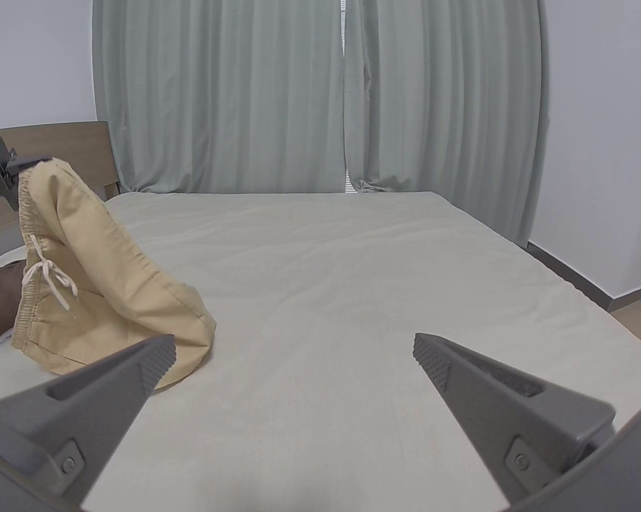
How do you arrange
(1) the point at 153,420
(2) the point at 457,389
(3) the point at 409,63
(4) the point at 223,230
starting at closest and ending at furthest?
(2) the point at 457,389, (1) the point at 153,420, (4) the point at 223,230, (3) the point at 409,63

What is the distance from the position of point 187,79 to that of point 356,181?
112.4 centimetres

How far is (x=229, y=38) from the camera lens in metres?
0.992

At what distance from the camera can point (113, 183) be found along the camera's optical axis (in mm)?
1251

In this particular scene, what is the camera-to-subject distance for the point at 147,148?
1.247 m

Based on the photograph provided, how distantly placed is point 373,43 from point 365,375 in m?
1.436

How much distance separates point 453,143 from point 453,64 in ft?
1.490

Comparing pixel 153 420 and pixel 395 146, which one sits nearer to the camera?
pixel 153 420

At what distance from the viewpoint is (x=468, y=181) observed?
1409mm

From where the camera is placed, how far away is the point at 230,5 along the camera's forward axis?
2.930 ft

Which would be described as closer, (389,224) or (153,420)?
(153,420)

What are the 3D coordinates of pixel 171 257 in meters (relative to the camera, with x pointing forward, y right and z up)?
(0.709, -0.446, -0.016)

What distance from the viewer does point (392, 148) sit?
1.326 metres

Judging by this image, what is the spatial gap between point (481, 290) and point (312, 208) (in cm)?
78.1

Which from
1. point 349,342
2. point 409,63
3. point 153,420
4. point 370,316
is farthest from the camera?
point 409,63

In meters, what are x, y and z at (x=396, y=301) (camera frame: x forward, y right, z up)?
(0.576, 0.170, -0.105)

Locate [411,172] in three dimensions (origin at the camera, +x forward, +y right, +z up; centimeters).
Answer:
(141.1, 53.8, 46.8)

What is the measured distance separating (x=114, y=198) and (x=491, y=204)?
2330 mm

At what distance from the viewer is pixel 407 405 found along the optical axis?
13.92 inches

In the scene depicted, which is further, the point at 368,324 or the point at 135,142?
the point at 135,142

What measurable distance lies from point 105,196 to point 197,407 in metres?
1.575

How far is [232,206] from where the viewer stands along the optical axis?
1.175m

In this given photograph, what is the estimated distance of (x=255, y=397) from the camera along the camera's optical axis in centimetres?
36.3
